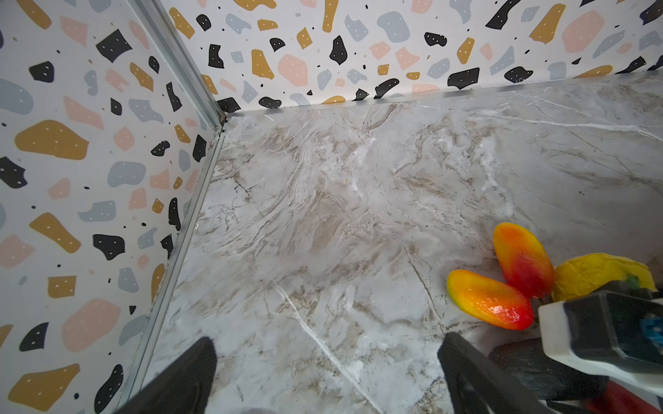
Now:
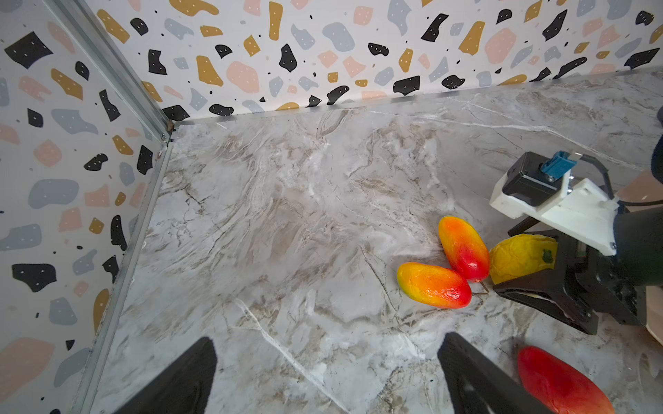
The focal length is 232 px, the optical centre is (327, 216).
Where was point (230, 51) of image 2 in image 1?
[283, 44]
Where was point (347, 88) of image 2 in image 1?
[397, 81]
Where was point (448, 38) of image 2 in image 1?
[517, 25]
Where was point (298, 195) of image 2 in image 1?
[341, 189]
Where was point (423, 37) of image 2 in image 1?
[488, 25]
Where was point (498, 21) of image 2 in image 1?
[583, 3]
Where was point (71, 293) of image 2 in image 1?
[135, 264]
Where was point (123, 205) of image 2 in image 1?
[179, 189]
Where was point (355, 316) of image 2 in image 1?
[395, 318]
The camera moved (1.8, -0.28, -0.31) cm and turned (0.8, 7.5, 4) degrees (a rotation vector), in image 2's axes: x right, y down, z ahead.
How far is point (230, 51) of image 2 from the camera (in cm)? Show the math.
Same point in image 1: (283, 44)
Lens distortion: small, but non-square pixels can throw off triangulation
Estimated depth: about 40.8 cm
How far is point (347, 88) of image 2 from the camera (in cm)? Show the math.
Same point in image 1: (397, 81)
Lens distortion: small, but non-square pixels can throw off triangulation
Estimated depth: about 48.6 cm
